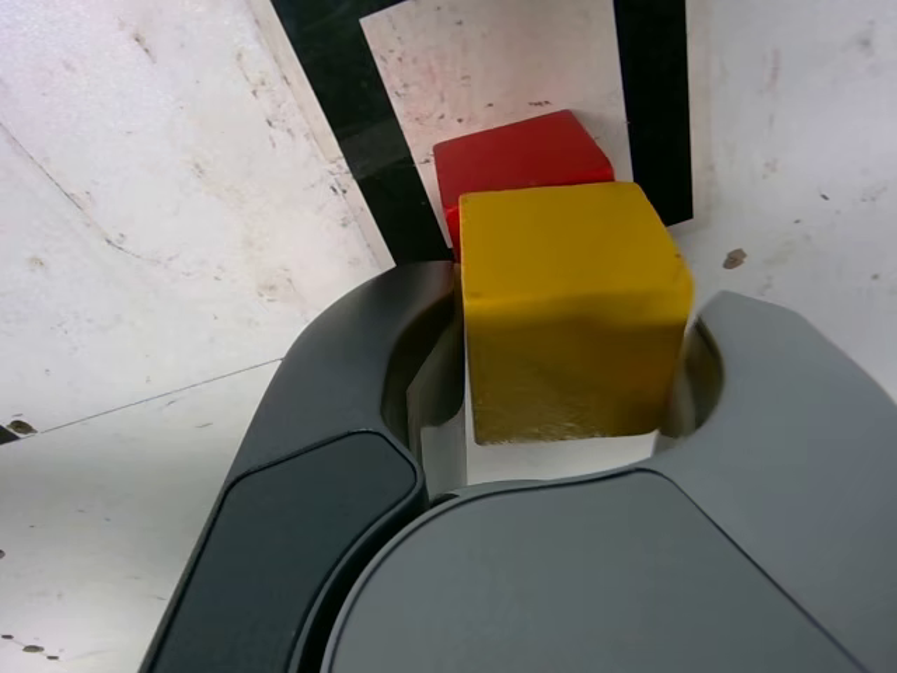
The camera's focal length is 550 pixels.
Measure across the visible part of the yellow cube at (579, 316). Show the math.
Real size ≈ 5.1 cm
Opposite edges: (570, 186), (589, 438)
Size in the image = √((589 - 570)² + (438 - 186)²) = 253 px
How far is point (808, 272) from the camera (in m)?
0.20
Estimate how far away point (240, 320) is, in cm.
19.1
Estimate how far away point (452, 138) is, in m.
0.15
